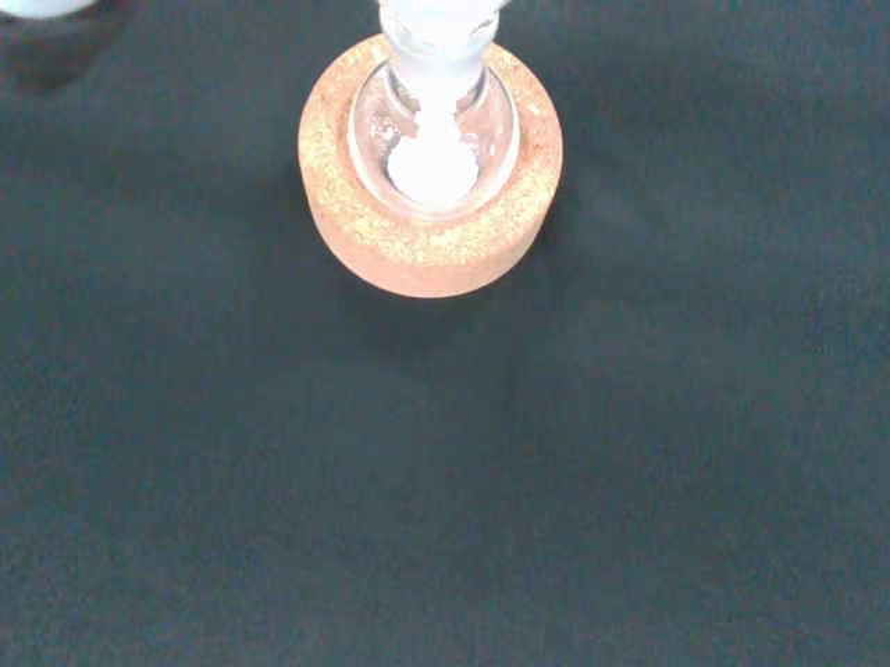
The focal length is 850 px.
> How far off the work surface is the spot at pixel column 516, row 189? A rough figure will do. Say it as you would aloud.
three centimetres
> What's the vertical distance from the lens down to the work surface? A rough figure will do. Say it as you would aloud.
twenty-six centimetres
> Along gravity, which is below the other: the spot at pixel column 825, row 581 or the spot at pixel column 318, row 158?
the spot at pixel column 825, row 581
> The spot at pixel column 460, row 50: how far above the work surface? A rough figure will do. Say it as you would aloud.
eight centimetres
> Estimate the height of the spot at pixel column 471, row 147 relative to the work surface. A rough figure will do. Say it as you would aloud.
four centimetres
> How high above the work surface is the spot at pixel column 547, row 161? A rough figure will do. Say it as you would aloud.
three centimetres
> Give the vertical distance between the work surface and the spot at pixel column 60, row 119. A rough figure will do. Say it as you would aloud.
zero centimetres
